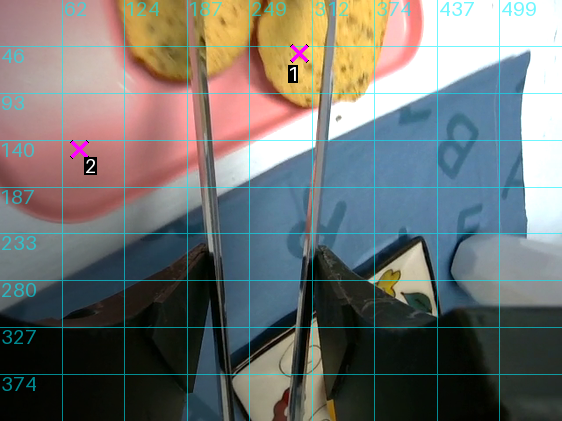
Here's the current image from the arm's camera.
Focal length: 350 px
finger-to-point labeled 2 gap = 0.118 m
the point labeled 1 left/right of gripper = Right
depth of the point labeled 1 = 0.203 m
